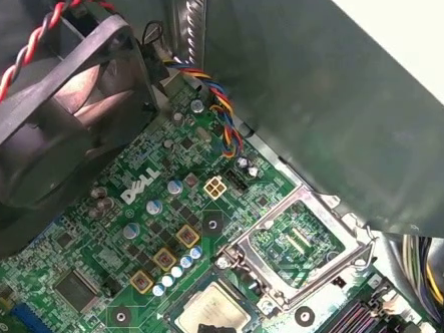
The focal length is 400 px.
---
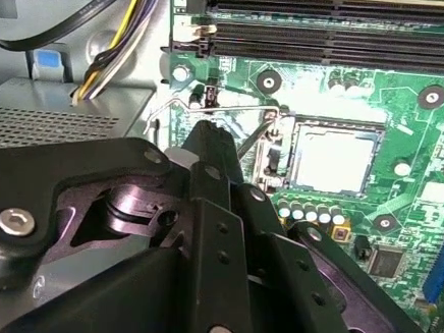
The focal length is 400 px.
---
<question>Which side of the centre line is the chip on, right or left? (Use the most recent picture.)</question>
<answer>right</answer>
